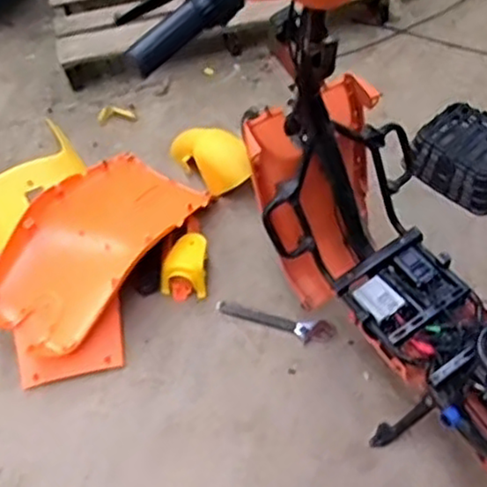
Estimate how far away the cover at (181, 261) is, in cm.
172.3
